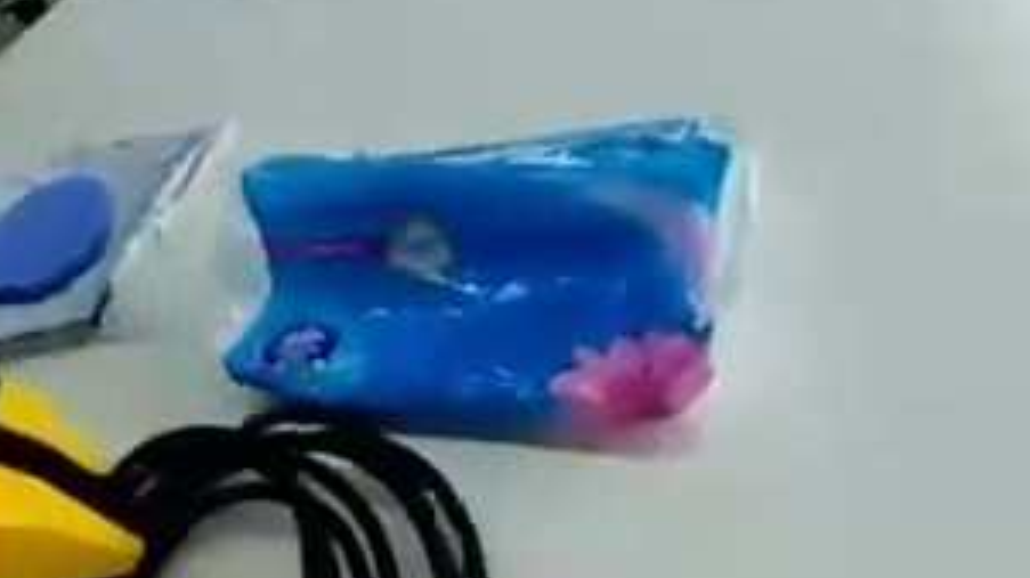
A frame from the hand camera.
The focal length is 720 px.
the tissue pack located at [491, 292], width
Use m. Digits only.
0.077
